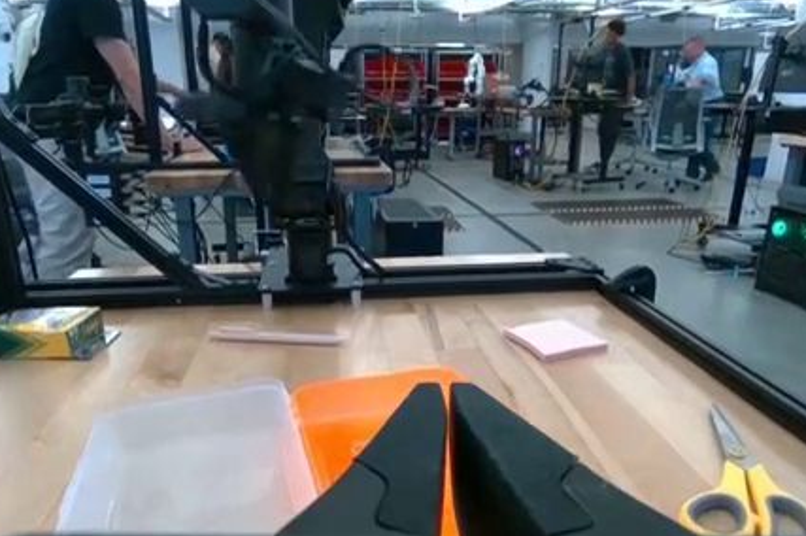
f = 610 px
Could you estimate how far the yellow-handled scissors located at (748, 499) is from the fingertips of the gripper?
About 36.3 centimetres
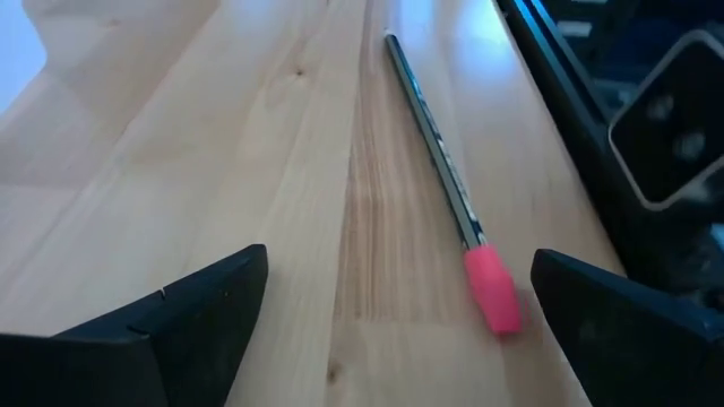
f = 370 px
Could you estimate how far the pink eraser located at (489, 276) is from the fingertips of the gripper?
About 2.7 centimetres
